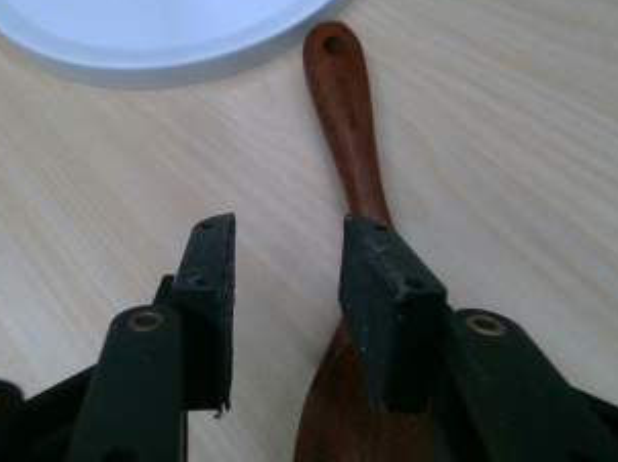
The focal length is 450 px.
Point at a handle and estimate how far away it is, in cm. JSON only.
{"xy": [334, 64], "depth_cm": 17.0}
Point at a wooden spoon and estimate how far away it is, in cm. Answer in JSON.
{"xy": [348, 432], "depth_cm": 10.9}
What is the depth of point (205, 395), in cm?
7.6
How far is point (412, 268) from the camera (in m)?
0.075
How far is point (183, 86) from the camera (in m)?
0.191
